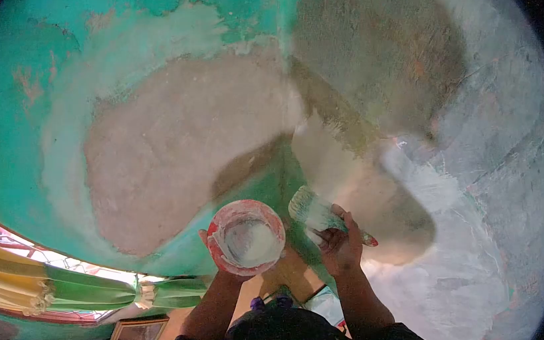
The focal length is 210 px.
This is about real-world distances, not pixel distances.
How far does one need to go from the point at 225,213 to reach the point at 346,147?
1.026ft

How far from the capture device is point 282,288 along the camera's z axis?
1563 millimetres

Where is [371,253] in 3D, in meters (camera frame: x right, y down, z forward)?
(0.369, 0.295, 0.640)

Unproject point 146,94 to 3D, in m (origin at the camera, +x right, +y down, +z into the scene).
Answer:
(-0.212, -0.135, 0.288)

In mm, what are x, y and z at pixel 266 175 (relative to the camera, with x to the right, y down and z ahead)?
(-21, 21, 836)

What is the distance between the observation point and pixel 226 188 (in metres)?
0.704

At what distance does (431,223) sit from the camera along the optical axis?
327 millimetres

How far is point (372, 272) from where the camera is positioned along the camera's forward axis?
683mm

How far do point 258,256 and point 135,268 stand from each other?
24.29 inches

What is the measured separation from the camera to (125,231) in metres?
0.445

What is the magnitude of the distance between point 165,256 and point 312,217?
676 mm

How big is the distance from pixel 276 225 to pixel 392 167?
0.883 ft

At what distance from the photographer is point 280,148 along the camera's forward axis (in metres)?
0.729

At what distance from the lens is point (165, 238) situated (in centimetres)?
61.3

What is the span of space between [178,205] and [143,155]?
0.794 feet

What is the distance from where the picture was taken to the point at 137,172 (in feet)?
1.206

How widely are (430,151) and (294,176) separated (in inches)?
23.83

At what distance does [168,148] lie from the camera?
1.305ft
